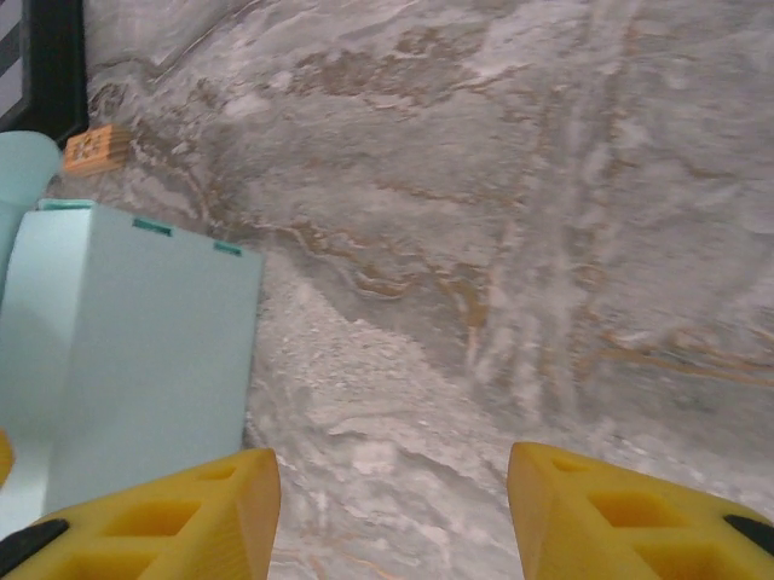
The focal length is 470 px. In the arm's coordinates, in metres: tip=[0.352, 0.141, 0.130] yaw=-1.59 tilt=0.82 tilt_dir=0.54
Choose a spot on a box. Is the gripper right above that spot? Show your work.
Box: at (97, 148)
Spot straight below the gripper: (533, 432)
Error right in the image ≈ -0.301 m
Error up in the image ≈ 0.202 m
Image right, in the arm's axes = (cos(yaw), sin(yaw)) = (cos(-1.59), sin(-1.59)) = (-0.019, -1.000)
Image up, in the arm's axes = (-sin(yaw), cos(yaw)) = (1.000, -0.019)
Move = error right × image right + error up × image up = -0.301 × (-0.019, -1.000) + 0.202 × (1.000, -0.019) = (0.208, 0.297) m
Goal = tip + move = (0.352, 0.141) + (0.208, 0.297) = (0.560, 0.438) m
Length of the move = √(0.208² + 0.297²) = 0.363 m
Lined up (within 0.02 m)? 0.363 ≥ 0.02, so no
